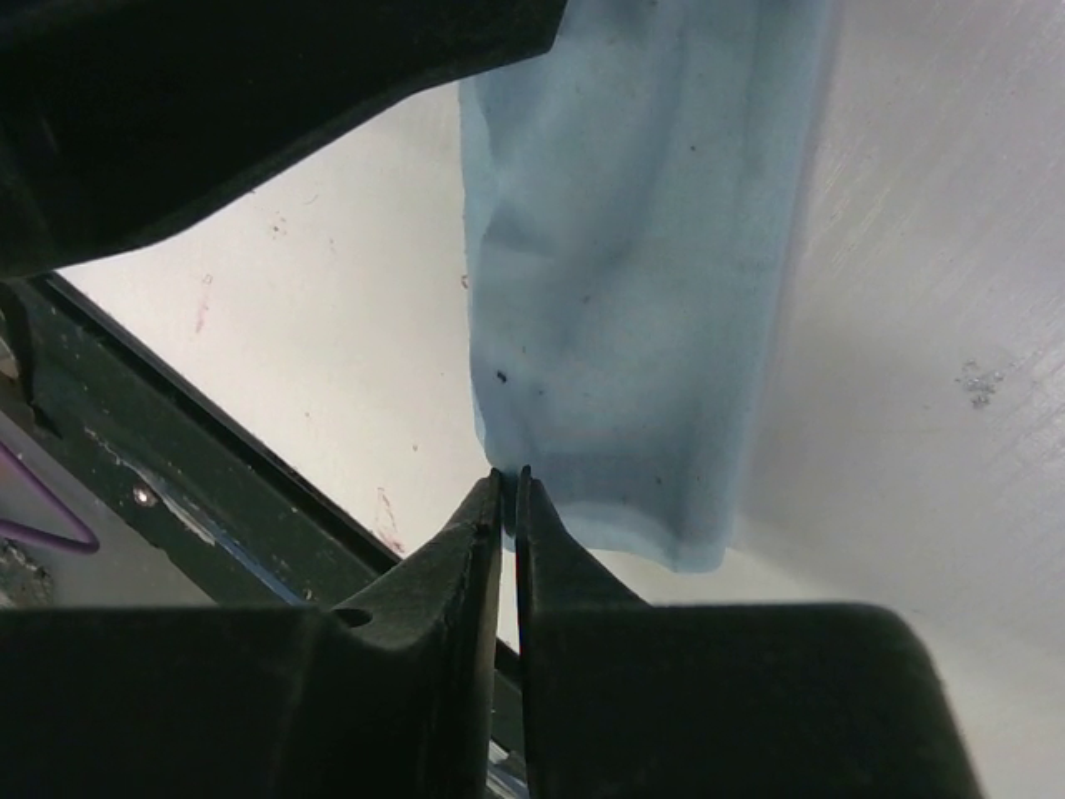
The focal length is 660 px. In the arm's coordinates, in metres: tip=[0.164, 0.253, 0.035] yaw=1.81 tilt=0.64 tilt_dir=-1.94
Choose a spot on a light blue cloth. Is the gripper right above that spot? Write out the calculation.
Light blue cloth: at (634, 157)
Spot straight below the gripper: (546, 454)
Gap right in the image ~ 0.018 m
Gap up in the image ~ 0.071 m
Image right, in the arm's axes = (cos(yaw), sin(yaw)) = (cos(1.81), sin(1.81)) = (-0.237, 0.972)
Image up, in the arm's axes = (-sin(yaw), cos(yaw)) = (-0.972, -0.237)
Move = gap right * image right + gap up * image up = 0.018 * (-0.237, 0.972) + 0.071 * (-0.972, -0.237) = (-0.073, 0.001) m
Goal = tip + move = (0.164, 0.253) + (-0.073, 0.001) = (0.091, 0.254) m
Length of the move = sqrt((-0.073)**2 + 0.001**2) = 0.073 m
Lined up (within 0.02 m)? 0.073 >= 0.02, so no
